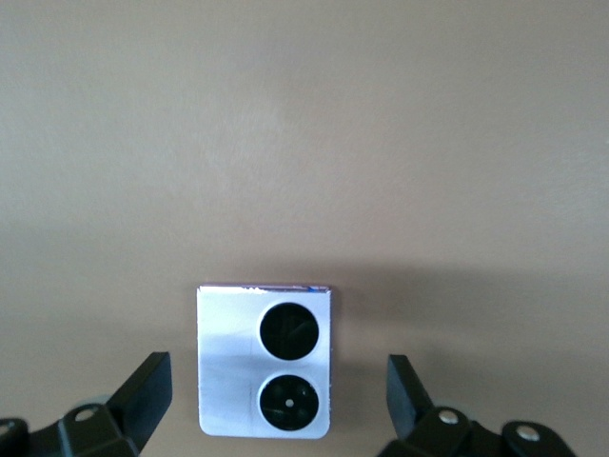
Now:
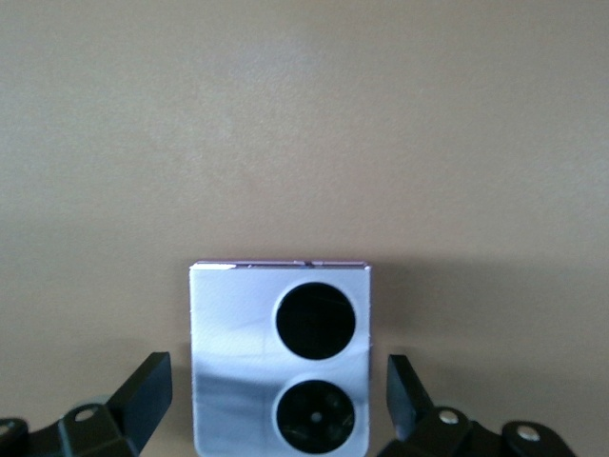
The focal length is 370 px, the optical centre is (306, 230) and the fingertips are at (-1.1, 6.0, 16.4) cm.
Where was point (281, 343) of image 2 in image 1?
[263, 347]
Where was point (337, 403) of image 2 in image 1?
[305, 392]
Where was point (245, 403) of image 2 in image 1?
[237, 391]
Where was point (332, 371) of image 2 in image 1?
[301, 369]
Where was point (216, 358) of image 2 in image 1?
[216, 357]
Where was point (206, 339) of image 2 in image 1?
[209, 343]
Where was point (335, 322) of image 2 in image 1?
[303, 332]
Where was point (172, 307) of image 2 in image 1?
[178, 307]
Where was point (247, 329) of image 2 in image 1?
[239, 336]
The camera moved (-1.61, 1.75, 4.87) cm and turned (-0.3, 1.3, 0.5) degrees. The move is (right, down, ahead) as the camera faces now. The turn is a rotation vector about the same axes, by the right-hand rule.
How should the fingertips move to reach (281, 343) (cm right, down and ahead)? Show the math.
Match in image 1: (263, 347)
Lens distortion: small
Without the rotation = (263, 347) rotated by (0.3, -1.3, -0.5) degrees = (256, 346)
Shift in x = 256 − 281 = -25 px
Pixels from centre = 256 − 306 = -50 px
Depth = (focal length × move right − pixels from centre × move ahead) / shift = (370 × (-1.61) − (-50) × 4.87) / (-25) = (-595.7 − (-243.5)) / (-25) = -352.2 / (-25) = 14.1 cm
Right of the camera = (x − centre x) × depth / focal length = (281 − 306) × 14.1 / 370 = -1.0 cm
Down from the camera = (y − centre y) × depth / focal length = (343 − 230) × 14.1 / 370 = 4.3 cm
From the fingertips = (right, down, depth) − fingertips = (-1.0, 4.3, 14.1) − (-1.1, 6.0, 16.4) = (0.1, -1.7, -2.3) cm
Between the fingers? no
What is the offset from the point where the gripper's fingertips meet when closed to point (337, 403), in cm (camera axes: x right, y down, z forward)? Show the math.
Match in image 1: (305, 392)
Lens distortion: small
Without the rotation = (305, 392) rotated by (0.3, -1.3, -0.5) degrees = (298, 390)
Shift in x = 298 − 337 = -39 px
Pixels from centre = 298 − 306 = -8 px
Depth = (focal length × move right − pixels from centre × move ahead) / shift = (370 × (-1.61) − (-8) × 4.87) / (-39) = (-595.7 − (-38.96)) / (-39) = -556.74 / (-39) = 14.3 cm
Right of the camera = (x − centre x) × depth / focal length = (337 − 306) × 14.3 / 370 = 1.2 cm
Down from the camera = (y − centre y) × depth / focal length = (403 − 230) × 14.3 / 370 = 6.7 cm
From the fingertips = (right, down, depth) − fingertips = (1.2, 6.7, 14.3) − (-1.1, 6.0, 16.4) = (2.3, 0.7, -2.1) cm
Between the fingers? maybe
